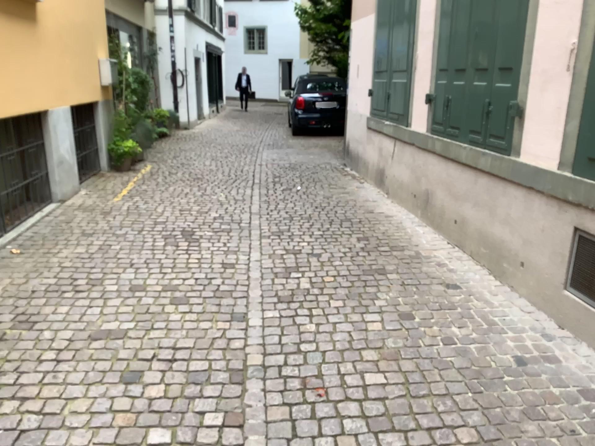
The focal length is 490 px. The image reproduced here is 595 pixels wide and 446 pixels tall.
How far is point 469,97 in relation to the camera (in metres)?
3.81

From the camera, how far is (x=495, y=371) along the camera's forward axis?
242 centimetres

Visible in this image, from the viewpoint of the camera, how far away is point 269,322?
9.73 ft

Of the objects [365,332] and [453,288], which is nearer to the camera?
[365,332]

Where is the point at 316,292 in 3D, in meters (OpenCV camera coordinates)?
(0.16, 0.48, 3.34)

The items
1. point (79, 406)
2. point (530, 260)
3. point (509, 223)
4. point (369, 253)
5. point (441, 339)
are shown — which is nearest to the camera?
point (79, 406)

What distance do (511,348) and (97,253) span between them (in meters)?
3.17

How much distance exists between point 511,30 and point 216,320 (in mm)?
2695

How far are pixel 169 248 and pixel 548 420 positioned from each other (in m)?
3.07

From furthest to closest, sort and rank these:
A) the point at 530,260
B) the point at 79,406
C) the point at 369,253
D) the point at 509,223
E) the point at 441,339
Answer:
the point at 369,253 > the point at 509,223 > the point at 530,260 > the point at 441,339 > the point at 79,406

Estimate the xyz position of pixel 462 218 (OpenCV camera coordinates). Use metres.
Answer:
(1.40, -0.04, 4.02)

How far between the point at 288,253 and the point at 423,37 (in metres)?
2.66

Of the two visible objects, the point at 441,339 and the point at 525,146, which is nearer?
the point at 441,339

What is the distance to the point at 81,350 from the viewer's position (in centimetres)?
261

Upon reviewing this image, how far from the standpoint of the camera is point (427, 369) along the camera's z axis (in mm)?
2457

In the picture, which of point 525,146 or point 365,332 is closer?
point 365,332

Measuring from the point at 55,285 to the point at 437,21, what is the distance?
3.90 m

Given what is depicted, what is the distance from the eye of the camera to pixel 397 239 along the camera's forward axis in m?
4.43

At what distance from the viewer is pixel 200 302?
10.5 ft

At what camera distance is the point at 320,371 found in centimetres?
246

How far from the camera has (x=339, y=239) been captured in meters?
4.44

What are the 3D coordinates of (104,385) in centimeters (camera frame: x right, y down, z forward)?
(-90, 78, 233)

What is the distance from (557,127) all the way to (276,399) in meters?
2.18
